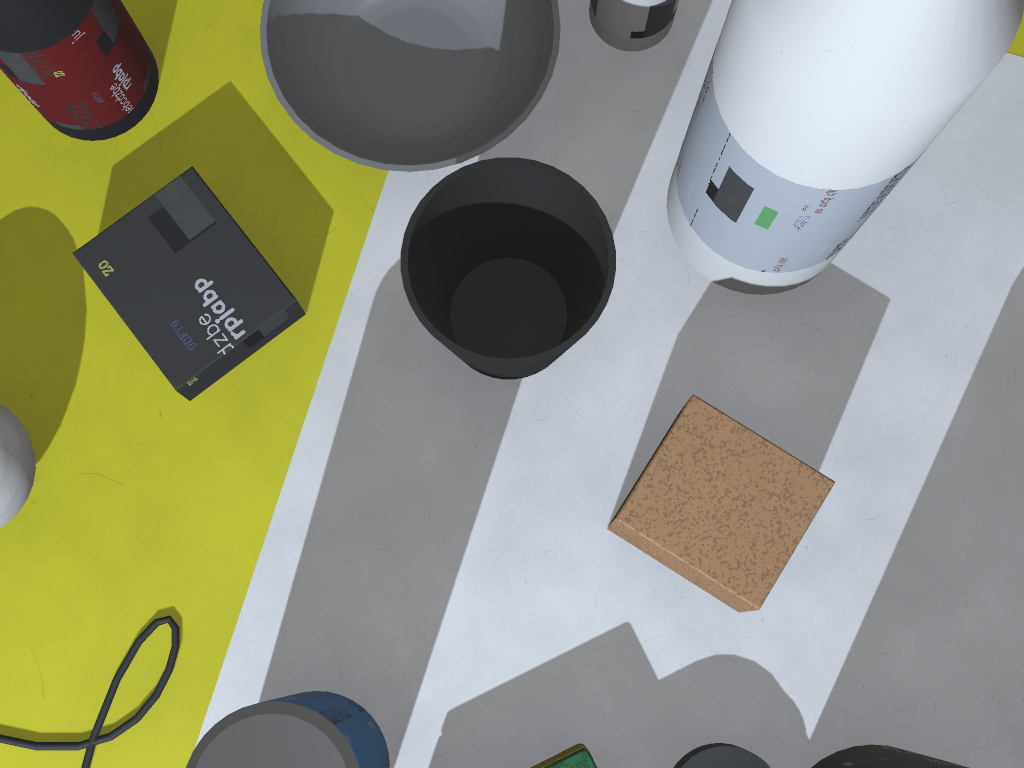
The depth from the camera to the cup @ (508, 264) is 65.6 centimeters.
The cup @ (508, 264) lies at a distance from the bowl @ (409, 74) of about 10.7 centimeters.
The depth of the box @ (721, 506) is 58.5 centimeters.
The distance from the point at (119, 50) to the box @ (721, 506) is 33.3 centimeters.
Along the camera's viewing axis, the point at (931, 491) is 64.0 centimeters out.
